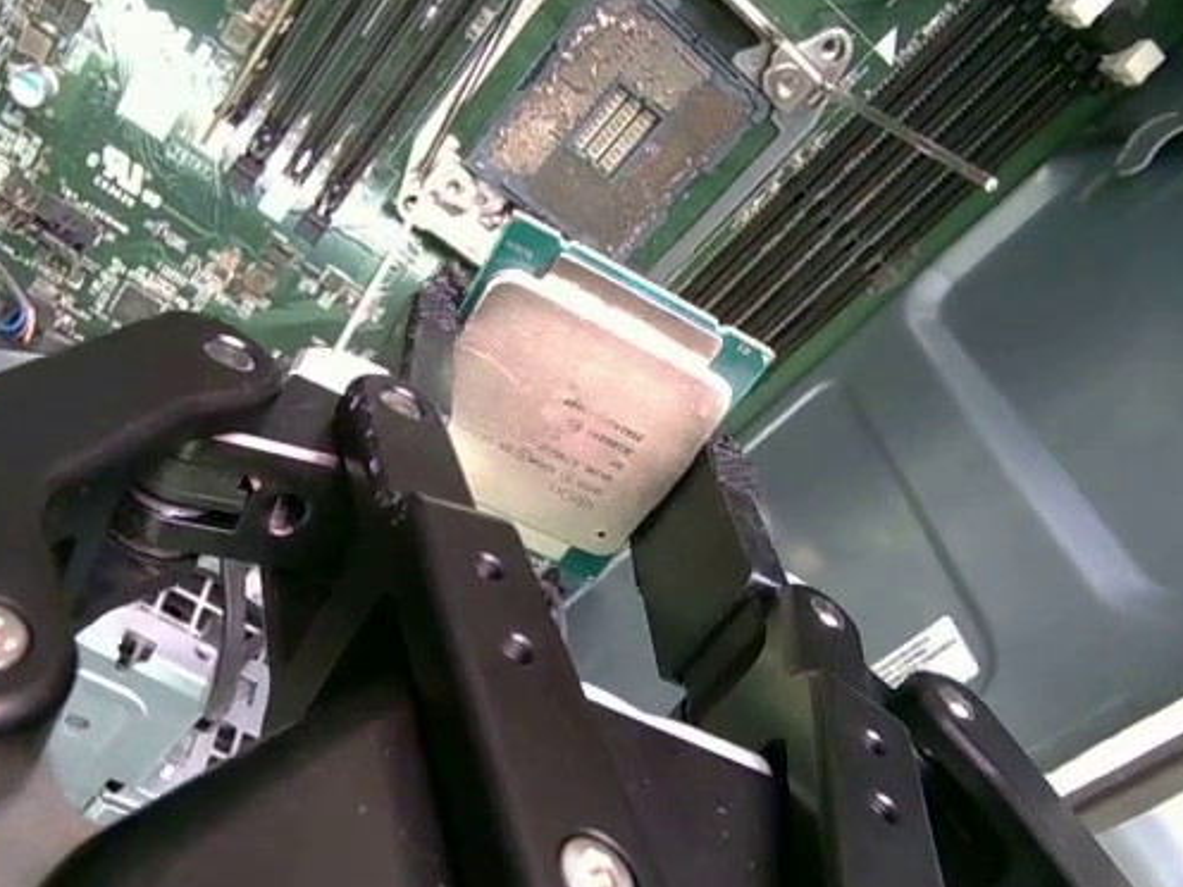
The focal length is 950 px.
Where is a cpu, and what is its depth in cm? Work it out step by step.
Position in the image: (587, 425)
Opposite edges: (455, 337), (685, 468)
Size in the image = √((685 − 455)² + (468 − 337)²) = 265 px
True size ≈ 4.2 cm
Depth = focal length × true size / size in the image = 950 × 4.2 / 265 = 15.1 cm
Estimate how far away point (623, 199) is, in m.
0.244
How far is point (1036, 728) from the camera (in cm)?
16.2
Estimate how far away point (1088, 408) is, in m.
0.196
